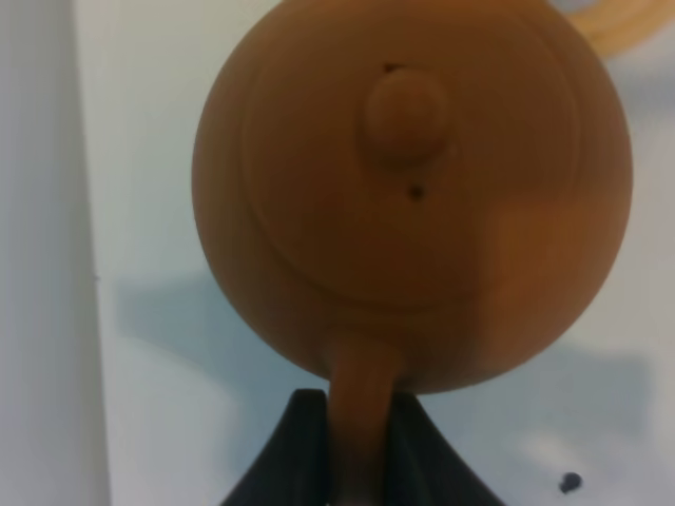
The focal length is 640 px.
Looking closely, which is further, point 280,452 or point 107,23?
point 107,23

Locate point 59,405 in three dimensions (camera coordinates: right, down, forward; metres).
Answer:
(-0.134, 0.076, 0.314)

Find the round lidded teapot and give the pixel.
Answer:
(411, 201)

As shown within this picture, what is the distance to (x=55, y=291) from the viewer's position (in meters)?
0.306

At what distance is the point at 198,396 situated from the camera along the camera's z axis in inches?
10.82

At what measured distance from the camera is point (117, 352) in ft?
0.968

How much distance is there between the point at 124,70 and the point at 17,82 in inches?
1.92

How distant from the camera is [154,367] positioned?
0.939ft

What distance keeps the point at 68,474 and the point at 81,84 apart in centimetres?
18.9

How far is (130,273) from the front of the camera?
292 millimetres

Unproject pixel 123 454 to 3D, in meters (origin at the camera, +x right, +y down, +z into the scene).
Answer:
(-0.097, 0.095, 0.298)

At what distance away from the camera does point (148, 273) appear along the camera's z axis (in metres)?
0.286

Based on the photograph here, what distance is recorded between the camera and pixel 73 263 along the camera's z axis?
0.308 metres

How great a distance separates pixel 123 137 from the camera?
287 mm

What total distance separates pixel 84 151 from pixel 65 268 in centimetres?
5.6

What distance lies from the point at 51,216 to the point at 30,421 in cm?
9.9

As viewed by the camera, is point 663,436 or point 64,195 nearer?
point 663,436

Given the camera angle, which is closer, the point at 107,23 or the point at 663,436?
the point at 663,436
